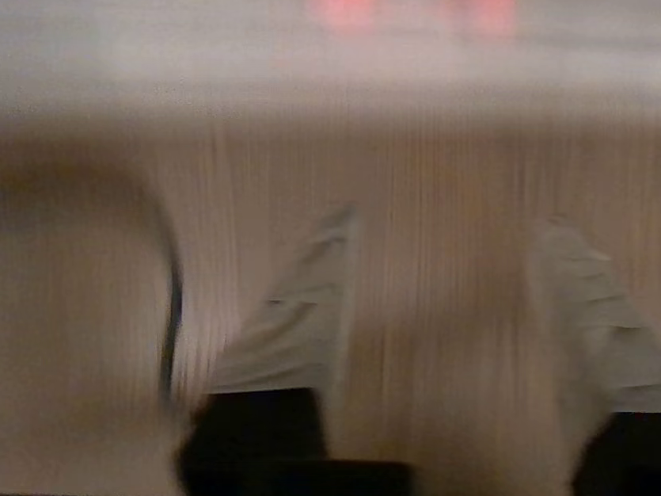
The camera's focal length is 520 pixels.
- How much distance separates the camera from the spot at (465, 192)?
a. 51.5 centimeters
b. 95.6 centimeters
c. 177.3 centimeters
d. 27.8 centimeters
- a.
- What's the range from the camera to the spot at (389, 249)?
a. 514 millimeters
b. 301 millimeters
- a.
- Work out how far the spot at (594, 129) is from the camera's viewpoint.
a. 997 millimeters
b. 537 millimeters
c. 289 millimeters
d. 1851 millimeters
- b.
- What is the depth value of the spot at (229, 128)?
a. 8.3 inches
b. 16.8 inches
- b.
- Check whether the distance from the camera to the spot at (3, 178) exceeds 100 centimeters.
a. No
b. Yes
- a.
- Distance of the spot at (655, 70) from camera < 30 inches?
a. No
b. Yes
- b.
